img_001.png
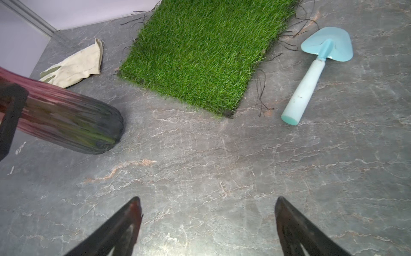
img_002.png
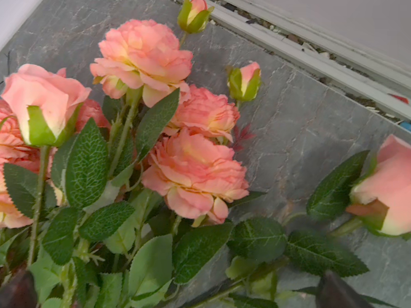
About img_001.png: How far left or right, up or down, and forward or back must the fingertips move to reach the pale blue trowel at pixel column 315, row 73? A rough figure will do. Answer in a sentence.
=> Move the gripper 0.17 metres to the right, 0.06 metres up and 0.17 metres forward.
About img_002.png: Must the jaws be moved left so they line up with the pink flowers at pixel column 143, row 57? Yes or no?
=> yes
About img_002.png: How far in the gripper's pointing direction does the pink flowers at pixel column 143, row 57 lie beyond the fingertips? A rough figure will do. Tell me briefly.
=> Something like 0.13 metres.
